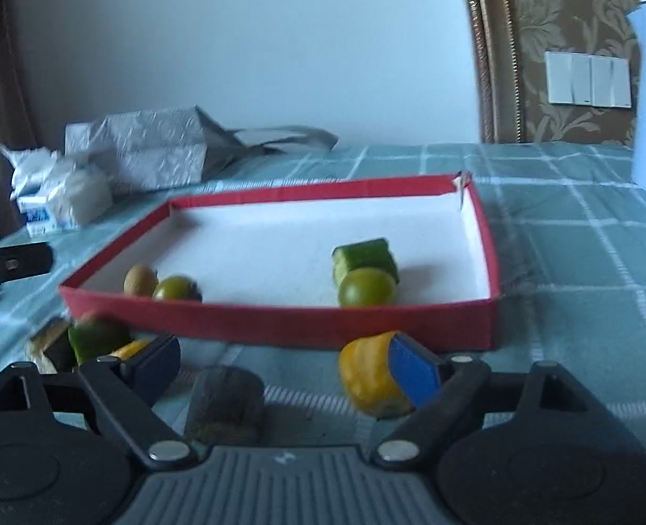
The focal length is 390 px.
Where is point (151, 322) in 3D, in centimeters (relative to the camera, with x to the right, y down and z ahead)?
(-11.3, 4.1, 24.0)

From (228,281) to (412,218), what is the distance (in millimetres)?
166

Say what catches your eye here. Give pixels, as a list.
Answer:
- dark brown chunk (224, 406)

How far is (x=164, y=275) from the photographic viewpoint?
0.32 metres

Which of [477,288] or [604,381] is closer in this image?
[604,381]

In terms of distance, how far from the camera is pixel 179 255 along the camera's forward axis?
0.35 metres

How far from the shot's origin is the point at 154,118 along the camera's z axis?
511 mm

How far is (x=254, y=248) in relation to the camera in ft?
1.12

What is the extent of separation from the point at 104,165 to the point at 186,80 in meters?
0.34

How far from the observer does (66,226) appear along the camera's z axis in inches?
18.47

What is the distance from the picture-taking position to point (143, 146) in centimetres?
53.3

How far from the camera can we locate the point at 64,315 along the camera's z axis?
279mm

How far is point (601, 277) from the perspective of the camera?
0.23 metres

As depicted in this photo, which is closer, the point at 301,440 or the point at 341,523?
the point at 341,523

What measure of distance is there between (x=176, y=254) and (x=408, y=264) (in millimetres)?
214

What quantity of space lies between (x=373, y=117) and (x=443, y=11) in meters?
0.25

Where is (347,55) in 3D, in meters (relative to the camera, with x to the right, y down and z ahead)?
(0.053, -0.387, 0.663)
